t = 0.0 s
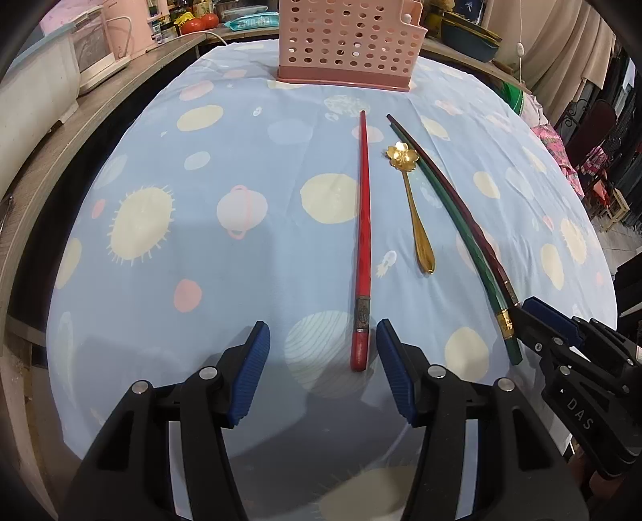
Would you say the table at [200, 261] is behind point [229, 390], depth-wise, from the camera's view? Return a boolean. true
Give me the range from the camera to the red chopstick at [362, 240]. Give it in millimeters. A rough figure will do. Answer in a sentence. I'd say 149 mm.
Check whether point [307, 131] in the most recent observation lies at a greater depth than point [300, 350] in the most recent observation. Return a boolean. true
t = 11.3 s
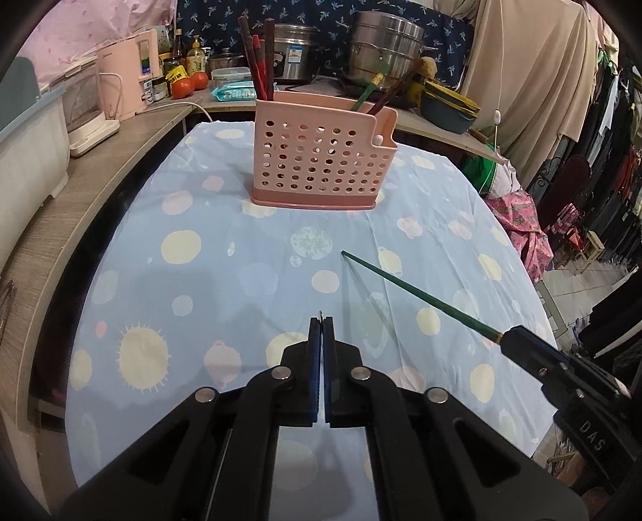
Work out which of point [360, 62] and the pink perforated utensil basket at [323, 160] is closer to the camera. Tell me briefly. The pink perforated utensil basket at [323, 160], I think.
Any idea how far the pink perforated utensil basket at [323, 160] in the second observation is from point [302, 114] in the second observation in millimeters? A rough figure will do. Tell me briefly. Just about 67 mm.
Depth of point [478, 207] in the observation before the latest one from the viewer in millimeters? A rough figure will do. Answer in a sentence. Point [478, 207] in the observation before the latest one sits about 175 mm away.
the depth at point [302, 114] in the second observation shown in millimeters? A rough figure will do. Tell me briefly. Approximately 231 mm.
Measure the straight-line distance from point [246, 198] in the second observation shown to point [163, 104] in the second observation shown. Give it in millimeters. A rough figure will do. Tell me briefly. Around 524 mm, point to point.
